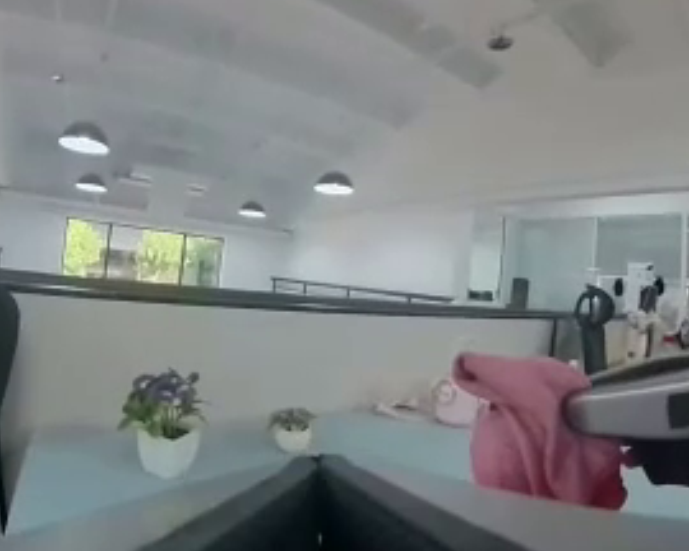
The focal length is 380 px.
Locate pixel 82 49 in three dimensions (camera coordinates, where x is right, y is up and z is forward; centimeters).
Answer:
(-279.1, 244.8, 322.2)

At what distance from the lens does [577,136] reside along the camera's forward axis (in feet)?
11.540

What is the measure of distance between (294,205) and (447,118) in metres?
2.496

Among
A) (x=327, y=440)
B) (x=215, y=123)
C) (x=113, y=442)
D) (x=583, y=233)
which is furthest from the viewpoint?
(x=215, y=123)

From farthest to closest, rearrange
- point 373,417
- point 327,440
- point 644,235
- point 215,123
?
1. point 215,123
2. point 644,235
3. point 373,417
4. point 327,440

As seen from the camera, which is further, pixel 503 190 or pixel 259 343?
pixel 503 190

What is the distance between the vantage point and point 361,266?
5450 millimetres

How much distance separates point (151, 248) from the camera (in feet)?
16.159

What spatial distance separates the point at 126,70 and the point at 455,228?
177.92 inches

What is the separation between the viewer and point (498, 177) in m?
4.210

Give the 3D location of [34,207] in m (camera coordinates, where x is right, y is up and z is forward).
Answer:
(-4.426, 0.951, 4.470)

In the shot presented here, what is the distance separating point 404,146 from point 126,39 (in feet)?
12.331

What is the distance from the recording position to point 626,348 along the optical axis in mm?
2091

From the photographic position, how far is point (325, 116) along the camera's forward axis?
16.219 ft

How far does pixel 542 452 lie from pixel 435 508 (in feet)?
0.586

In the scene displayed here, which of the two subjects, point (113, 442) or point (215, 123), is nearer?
point (113, 442)

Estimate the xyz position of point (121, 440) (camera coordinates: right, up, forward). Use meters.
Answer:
(-0.363, -0.276, 0.547)

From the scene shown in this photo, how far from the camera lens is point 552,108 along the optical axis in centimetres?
372.3

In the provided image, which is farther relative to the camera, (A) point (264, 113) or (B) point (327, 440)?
(A) point (264, 113)

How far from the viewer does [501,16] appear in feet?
10.224

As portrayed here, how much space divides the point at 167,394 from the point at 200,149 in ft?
18.322

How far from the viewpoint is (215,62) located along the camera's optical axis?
3752mm

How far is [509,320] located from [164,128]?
16.880 feet
